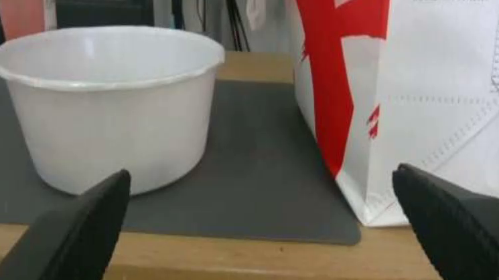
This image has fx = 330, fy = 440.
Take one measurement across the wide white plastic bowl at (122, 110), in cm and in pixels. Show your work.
Real size ≈ 17.6 cm
Edge pixels: (15, 110), (209, 110)
Size in pixels = 209 - 15 = 194 px
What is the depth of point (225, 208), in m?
0.307
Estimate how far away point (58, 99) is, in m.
0.260
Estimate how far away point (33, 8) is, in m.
0.443
